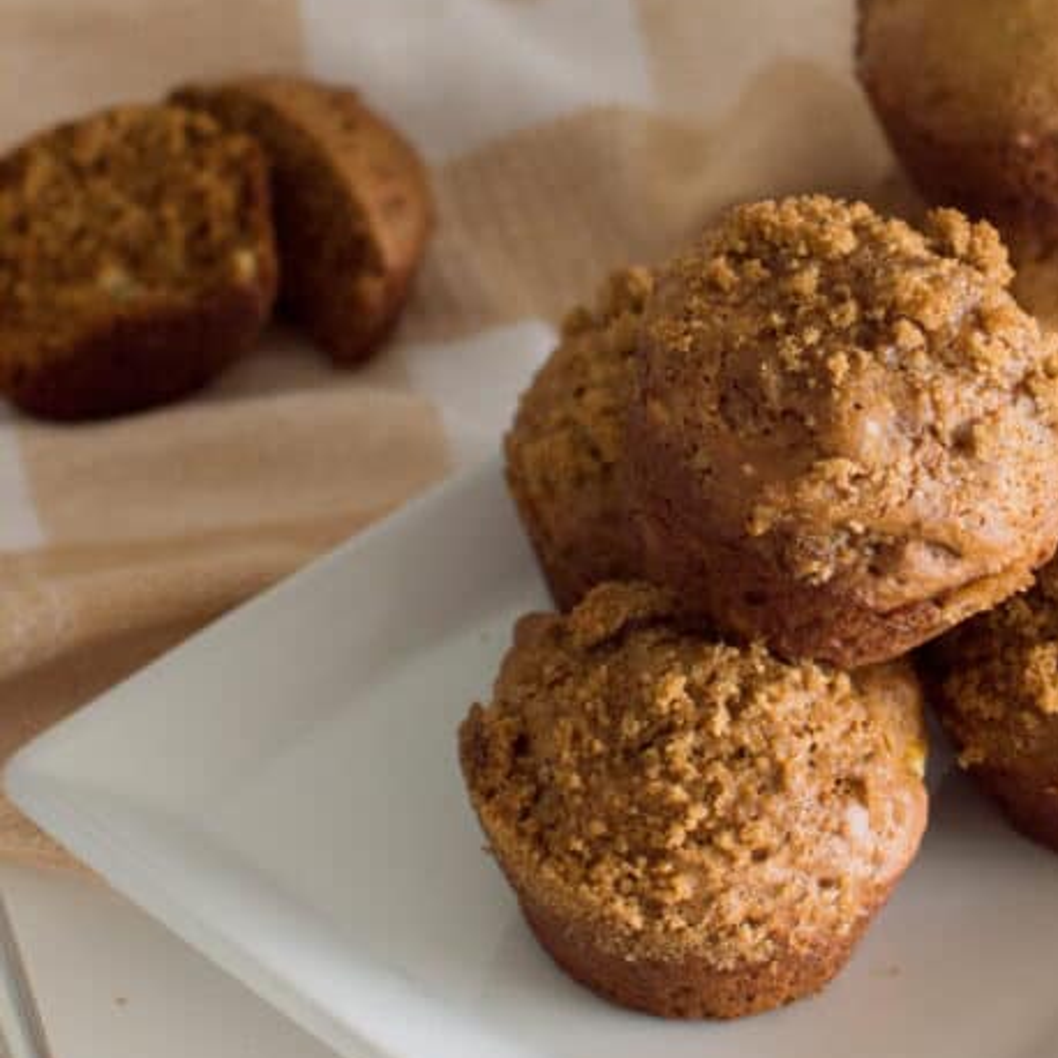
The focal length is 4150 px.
is the gingerbread muffin seen at (691, 807) closer than 60 in to the camera
Yes
At what distance from the camera does the spot at (941, 477) appear? No need to be exact. Answer in a sentence.
The spot at (941, 477) appears at a camera distance of 26 in.
camera to the spot at (888, 257) distance pls
No need to be exact. Answer in a sentence.
The camera is separated from the spot at (888, 257) by 26 in.
How far does the spot at (922, 994) lie from the point of view of this shot? No need to be exact. Answer in a sentence.
The distance from the camera to the spot at (922, 994) comes out to 28 in.
Give me the direct distance from the gingerbread muffin seen at (691, 807) to the spot at (888, 257). No need to be exact. Answer in a sentence.
The gingerbread muffin seen at (691, 807) and the spot at (888, 257) sit about 4 in from each other.
How far are the spot at (922, 994) and the spot at (941, 477) from each other? No need to be exact. Answer in a sentence.
The direct distance between the spot at (922, 994) and the spot at (941, 477) works out to 4 in.
What's the range from the camera to the spot at (959, 550)? No need to be exact. Answer in a sentence.
The spot at (959, 550) is at a depth of 26 in.
